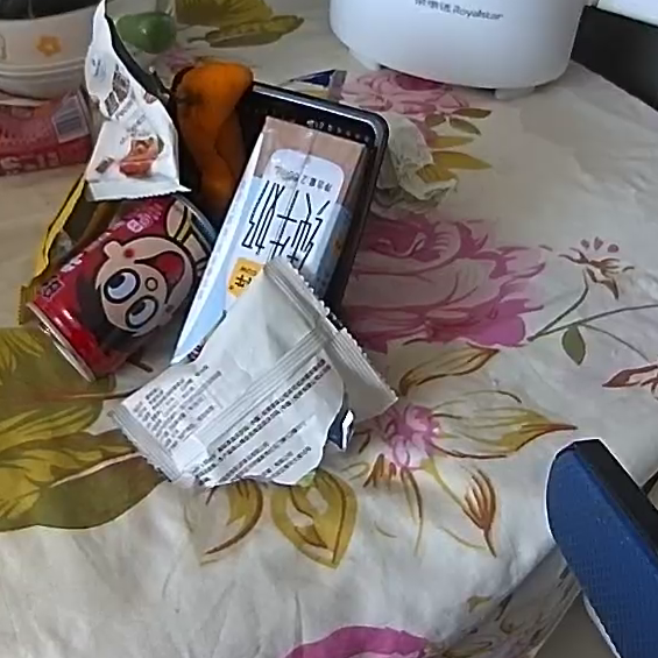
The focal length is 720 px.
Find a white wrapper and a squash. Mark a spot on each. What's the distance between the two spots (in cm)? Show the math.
White wrapper: pixel (259, 395), depth ≈ 27.7 cm
Squash: pixel (32, 5), depth ≈ 48.0 cm
Difference across the image ≈ 28.3 cm
Depth difference = 48.0 - 27.7 = 20.3 cm
Total distance = √(difference across the image² + depth difference²) = √(28.3² + 20.3²) = 34.8 cm
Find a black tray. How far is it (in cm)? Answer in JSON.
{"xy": [373, 136], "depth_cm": 31.2}
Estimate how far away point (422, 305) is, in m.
0.354
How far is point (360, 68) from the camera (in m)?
0.565
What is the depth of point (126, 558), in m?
0.259
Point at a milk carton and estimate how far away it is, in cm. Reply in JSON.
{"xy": [282, 220], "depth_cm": 30.1}
